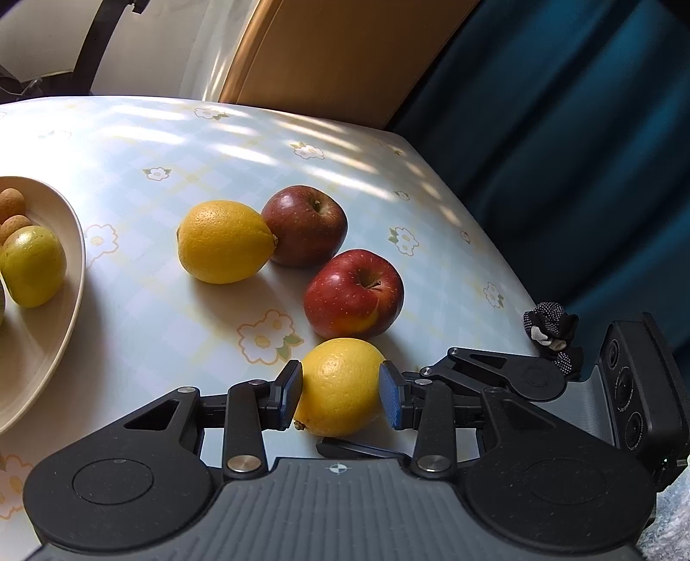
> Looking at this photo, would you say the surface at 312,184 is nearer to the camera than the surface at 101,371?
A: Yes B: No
B: No
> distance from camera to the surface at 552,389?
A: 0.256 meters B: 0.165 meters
B: 0.165 meters
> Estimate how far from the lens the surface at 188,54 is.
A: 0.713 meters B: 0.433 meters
A: 0.713 meters
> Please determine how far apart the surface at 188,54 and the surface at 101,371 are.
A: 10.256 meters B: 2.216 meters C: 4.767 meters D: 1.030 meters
D: 1.030 meters
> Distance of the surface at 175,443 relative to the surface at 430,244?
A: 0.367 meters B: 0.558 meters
A: 0.367 meters
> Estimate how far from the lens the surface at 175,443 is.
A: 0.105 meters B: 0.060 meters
B: 0.060 meters
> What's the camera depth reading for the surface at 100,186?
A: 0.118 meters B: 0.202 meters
B: 0.202 meters
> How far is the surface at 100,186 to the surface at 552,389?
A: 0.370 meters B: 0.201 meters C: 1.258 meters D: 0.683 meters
A: 0.370 meters
